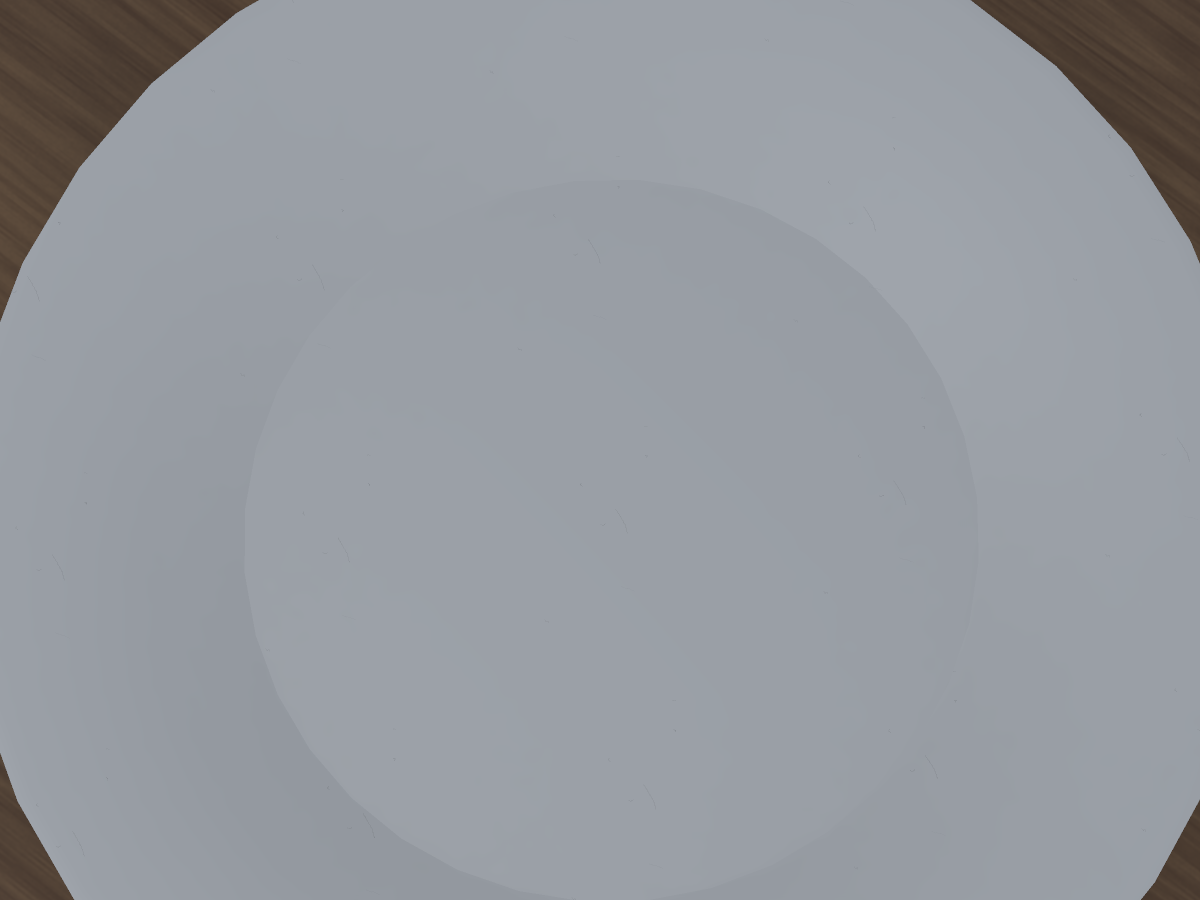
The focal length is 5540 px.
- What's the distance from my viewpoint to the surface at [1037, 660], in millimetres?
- 996 millimetres.
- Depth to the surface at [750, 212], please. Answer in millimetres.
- 1019 millimetres.
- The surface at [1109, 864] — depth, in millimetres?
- 979 millimetres.
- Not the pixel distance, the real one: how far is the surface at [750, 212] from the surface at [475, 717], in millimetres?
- 106 millimetres.
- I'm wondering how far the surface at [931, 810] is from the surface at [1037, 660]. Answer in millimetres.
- 33 millimetres.
